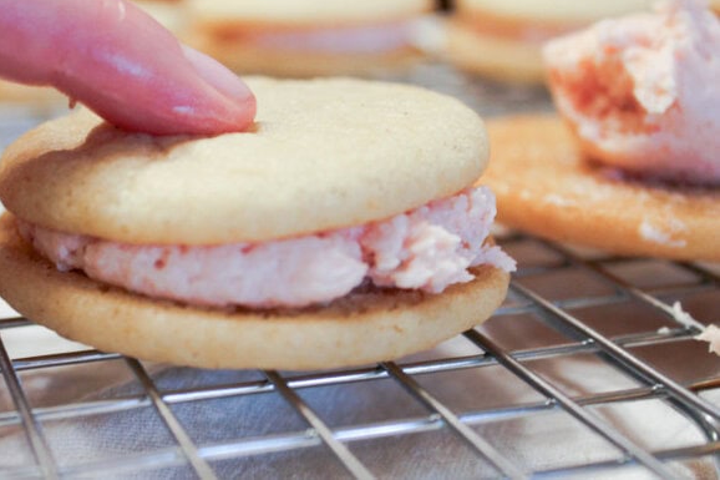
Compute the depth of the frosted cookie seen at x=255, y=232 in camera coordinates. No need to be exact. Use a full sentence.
The frosted cookie seen at x=255, y=232 is at a depth of 19 centimeters.
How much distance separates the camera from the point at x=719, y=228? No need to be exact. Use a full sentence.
The distance between the lens and the point at x=719, y=228 is 23 centimeters.
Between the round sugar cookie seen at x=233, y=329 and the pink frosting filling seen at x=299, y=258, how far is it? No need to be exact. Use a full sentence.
The 3D distance between the pink frosting filling seen at x=299, y=258 and the round sugar cookie seen at x=233, y=329 comes to 1 centimeter.
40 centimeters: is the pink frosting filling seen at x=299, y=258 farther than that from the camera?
No.
